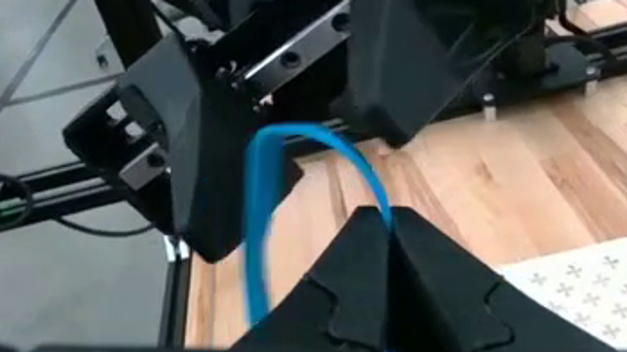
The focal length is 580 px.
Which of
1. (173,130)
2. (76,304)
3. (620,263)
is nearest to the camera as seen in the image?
(173,130)

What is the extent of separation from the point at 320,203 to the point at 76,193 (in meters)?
0.270

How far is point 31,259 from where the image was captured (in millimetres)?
2010

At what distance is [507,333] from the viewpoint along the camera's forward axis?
0.063 m

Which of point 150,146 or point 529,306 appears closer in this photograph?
point 529,306

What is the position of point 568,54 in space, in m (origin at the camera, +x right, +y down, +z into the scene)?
(0.268, -0.127, 0.597)

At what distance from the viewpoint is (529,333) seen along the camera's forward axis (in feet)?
0.204

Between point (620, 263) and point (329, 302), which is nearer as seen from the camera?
point (329, 302)

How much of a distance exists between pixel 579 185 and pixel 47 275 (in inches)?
71.53

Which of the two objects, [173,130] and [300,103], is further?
[300,103]

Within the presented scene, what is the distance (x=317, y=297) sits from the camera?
0.071 metres

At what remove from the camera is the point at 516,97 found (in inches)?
22.74

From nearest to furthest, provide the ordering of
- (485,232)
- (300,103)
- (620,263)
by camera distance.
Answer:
(300,103) < (620,263) < (485,232)

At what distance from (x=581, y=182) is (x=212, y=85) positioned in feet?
1.341

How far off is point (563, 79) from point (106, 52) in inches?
119.89

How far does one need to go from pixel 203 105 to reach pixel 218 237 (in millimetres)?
39

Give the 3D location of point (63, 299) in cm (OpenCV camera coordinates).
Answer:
(-75.2, 36.8, 181.3)

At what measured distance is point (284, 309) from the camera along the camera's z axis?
6.9cm

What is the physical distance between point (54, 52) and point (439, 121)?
3.400m

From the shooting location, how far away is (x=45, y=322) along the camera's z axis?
1747 mm

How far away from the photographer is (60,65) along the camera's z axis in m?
3.286

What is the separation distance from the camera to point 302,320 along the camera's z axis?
2.60 inches

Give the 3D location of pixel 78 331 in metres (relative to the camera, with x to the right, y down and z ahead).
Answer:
(-0.657, 0.432, 1.688)
